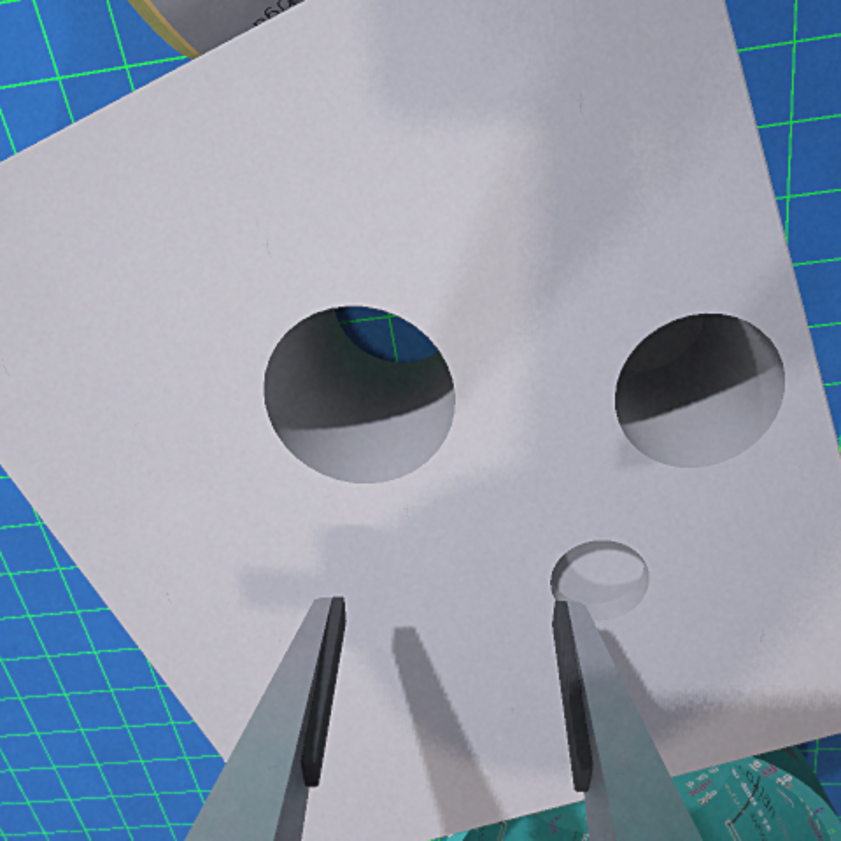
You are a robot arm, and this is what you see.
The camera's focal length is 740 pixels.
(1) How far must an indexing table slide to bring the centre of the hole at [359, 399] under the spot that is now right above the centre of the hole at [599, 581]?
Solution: 0.068 m.
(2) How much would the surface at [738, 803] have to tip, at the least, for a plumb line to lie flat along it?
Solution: 32°.
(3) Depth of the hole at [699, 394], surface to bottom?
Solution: 0.057 m.
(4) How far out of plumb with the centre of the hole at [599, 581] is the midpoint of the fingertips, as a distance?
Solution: 0.034 m.
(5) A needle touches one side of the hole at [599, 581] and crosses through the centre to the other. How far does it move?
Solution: 0.022 m.
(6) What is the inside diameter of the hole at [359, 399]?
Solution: 0.039 m.
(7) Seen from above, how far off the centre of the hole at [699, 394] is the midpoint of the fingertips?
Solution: 0.060 m.
